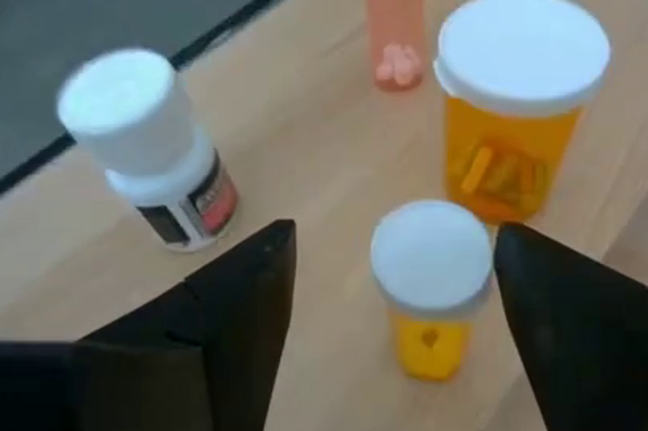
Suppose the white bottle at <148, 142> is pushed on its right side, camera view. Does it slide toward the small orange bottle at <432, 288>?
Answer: No.
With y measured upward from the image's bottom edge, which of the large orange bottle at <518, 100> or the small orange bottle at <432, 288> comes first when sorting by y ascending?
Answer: The small orange bottle.
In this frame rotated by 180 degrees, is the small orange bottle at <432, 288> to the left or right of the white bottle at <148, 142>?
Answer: Left.
